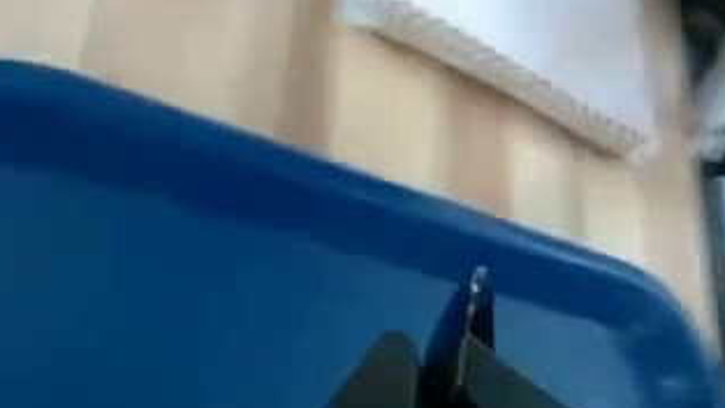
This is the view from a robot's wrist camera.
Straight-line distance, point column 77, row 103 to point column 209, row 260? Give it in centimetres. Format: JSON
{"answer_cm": 6.0}
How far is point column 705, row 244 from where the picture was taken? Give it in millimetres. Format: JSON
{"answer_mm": 395}
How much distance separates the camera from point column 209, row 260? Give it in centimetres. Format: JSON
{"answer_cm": 22.9}
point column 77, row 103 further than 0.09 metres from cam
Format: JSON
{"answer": true}
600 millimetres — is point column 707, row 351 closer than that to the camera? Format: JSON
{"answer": true}
